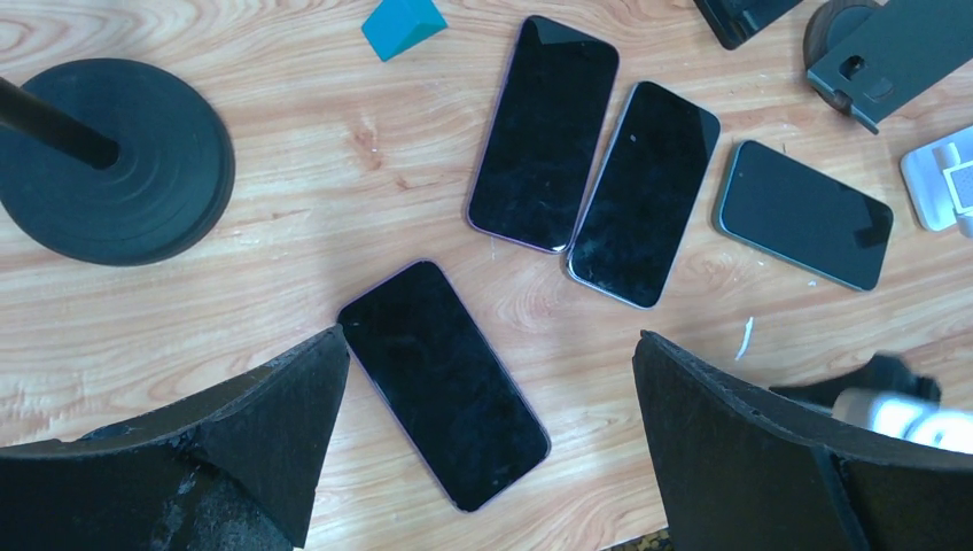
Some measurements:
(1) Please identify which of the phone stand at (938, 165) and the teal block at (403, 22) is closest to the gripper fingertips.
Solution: the teal block
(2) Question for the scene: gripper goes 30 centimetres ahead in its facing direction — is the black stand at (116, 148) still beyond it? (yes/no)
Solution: no
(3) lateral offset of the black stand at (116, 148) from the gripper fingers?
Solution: left by 19.5 centimetres
